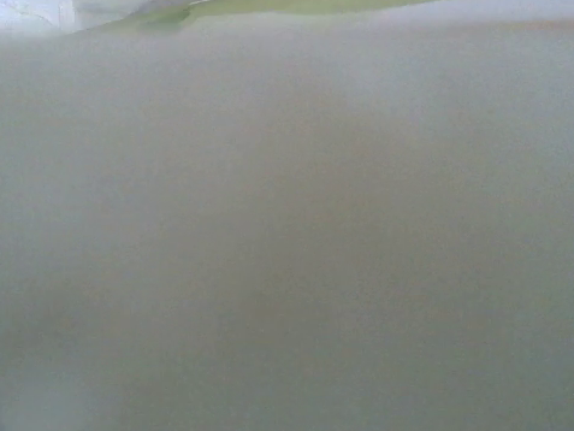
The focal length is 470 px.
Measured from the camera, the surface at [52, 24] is 27 centimetres away.
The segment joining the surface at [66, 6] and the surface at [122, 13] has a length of 3 centimetres.
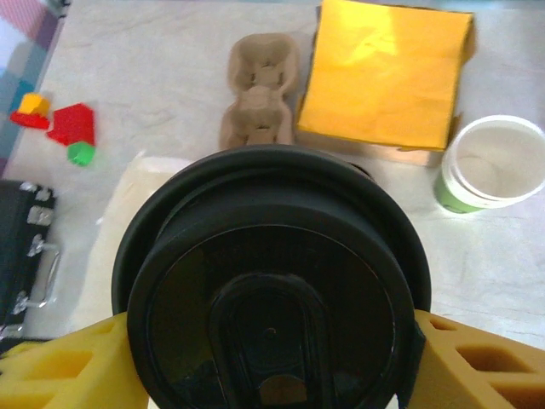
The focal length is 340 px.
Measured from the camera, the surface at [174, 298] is 8 centimetres away.
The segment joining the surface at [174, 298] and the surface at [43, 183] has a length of 68 centimetres.
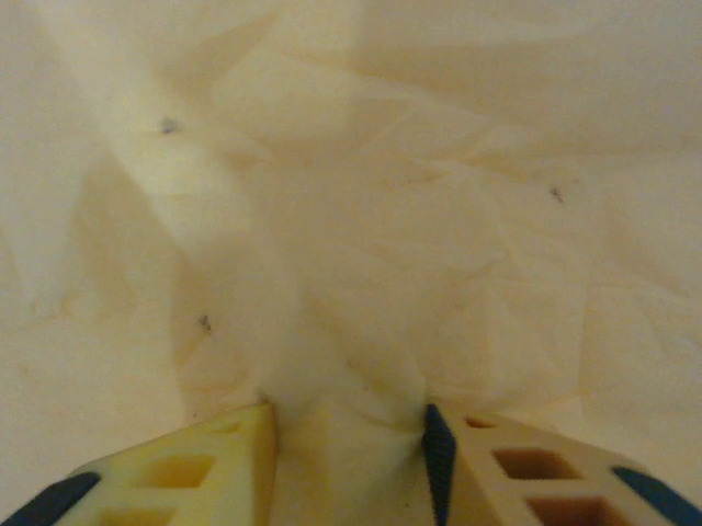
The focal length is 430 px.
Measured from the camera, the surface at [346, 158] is 8 centimetres away.
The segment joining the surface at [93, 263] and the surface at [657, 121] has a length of 11 centimetres.
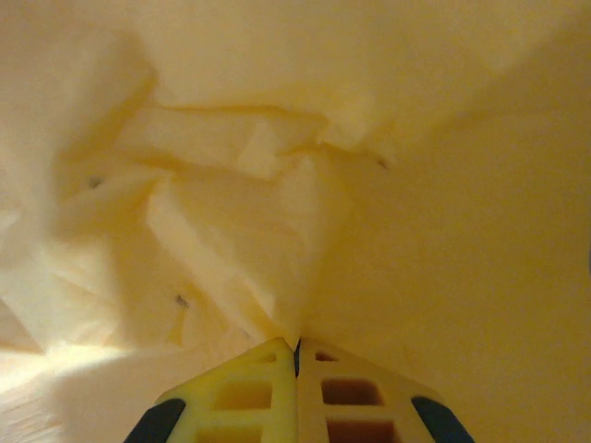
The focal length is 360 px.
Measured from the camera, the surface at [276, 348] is 8 centimetres away.
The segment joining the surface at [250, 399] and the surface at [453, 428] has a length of 4 centimetres.
